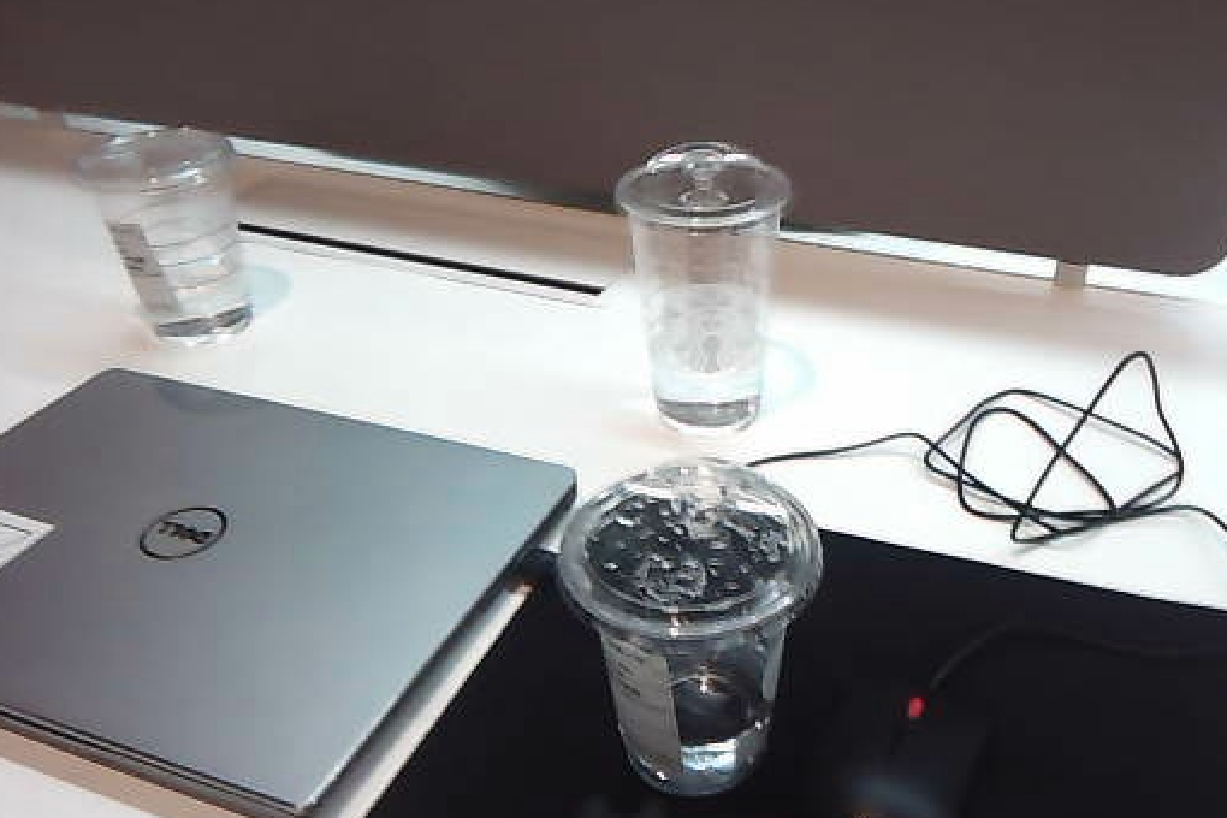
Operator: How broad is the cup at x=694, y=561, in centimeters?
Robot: Around 8.1 centimeters.
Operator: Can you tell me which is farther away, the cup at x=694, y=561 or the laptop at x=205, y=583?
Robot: The laptop.
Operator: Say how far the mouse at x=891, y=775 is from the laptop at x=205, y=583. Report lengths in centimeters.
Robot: Around 33.1 centimeters.
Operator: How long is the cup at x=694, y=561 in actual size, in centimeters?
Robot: Around 12.0 centimeters.
